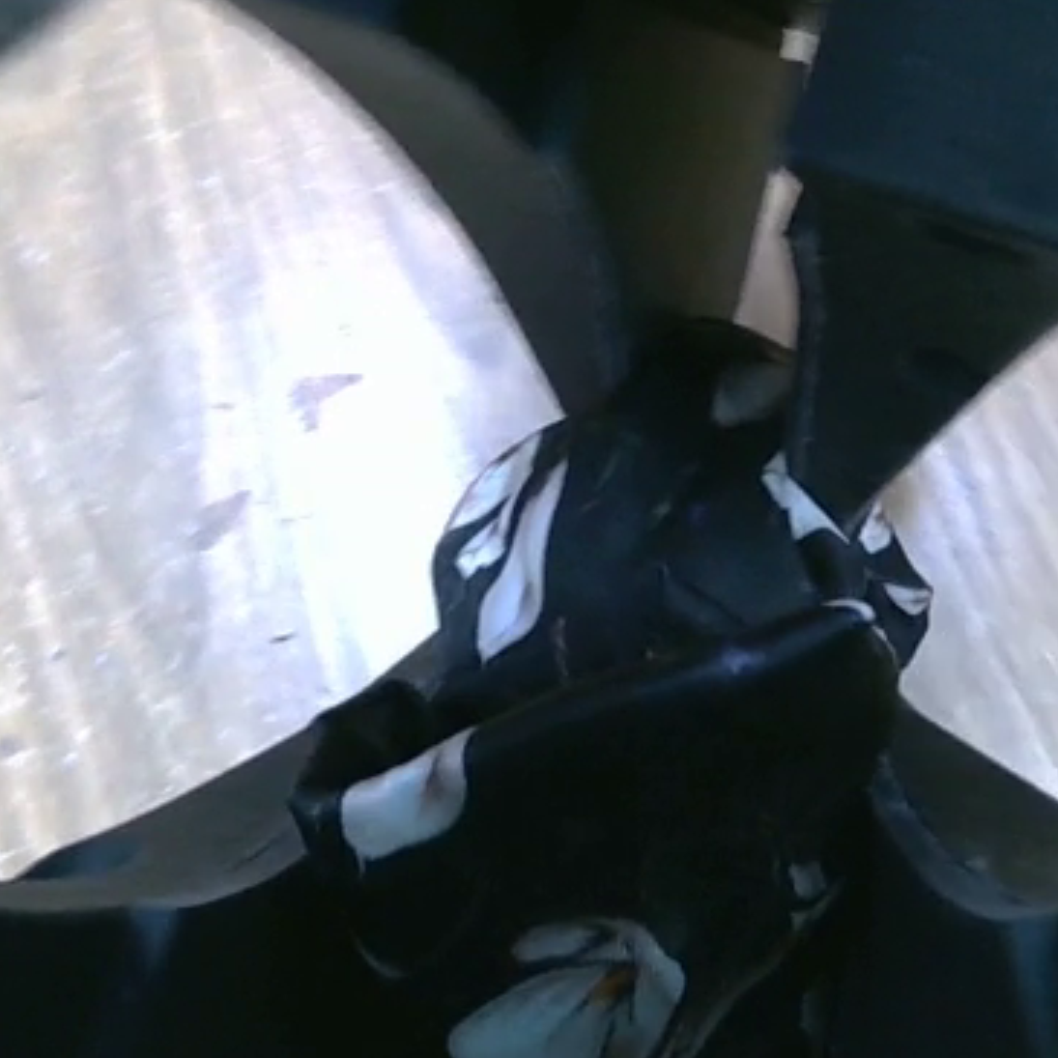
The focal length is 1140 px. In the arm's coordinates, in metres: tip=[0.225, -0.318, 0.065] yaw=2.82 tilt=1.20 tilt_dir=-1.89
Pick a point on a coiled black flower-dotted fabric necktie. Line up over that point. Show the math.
Coiled black flower-dotted fabric necktie: at (586, 839)
Going straight down, the gripper lands at: (660, 703)
Offset right in the picture ≈ -0.002 m
Offset up in the picture ≈ -0.027 m
Picture right, in the arm's axes = (cos(yaw), sin(yaw)) = (cos(2.82), sin(2.82)) = (-0.949, 0.316)
Picture up, in the arm's axes = (-sin(yaw), cos(yaw)) = (-0.316, -0.949)
Move = offset right × picture right + offset up × picture up = -0.002 × (-0.949, 0.316) + (-0.027) × (-0.316, -0.949) = (0.010, 0.025) m
Target = tip + move = (0.225, -0.318) + (0.010, 0.025) = (0.235, -0.293) m
Distance to move = √(0.010² + 0.025²) = 0.027 m
Lined up before moving (within 0.02 m)? 0.027 ≥ 0.02, so no
